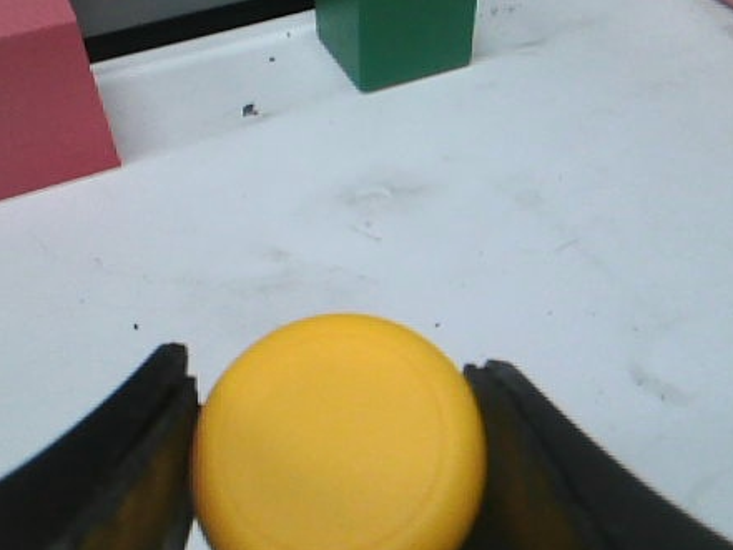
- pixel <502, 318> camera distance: 235 millimetres
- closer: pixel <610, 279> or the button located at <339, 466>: the button located at <339, 466>
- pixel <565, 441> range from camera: 97 millimetres
